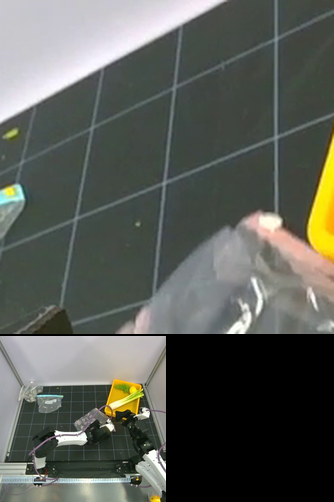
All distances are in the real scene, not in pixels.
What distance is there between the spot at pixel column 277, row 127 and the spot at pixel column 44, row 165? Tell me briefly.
Around 28.8 cm, point to point.
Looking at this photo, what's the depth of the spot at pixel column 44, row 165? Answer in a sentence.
It's 70.8 cm away.
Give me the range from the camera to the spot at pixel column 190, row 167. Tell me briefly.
Looks like 55.4 cm.
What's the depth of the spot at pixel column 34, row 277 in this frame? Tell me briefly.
Approximately 61.5 cm.
